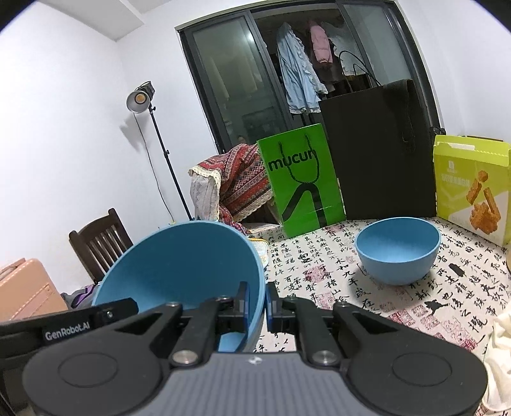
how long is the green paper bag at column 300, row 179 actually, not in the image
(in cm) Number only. 27.7
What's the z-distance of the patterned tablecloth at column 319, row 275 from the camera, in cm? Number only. 44.9
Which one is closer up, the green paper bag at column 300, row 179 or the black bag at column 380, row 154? black bag
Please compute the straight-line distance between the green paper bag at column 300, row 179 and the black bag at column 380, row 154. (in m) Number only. 0.219
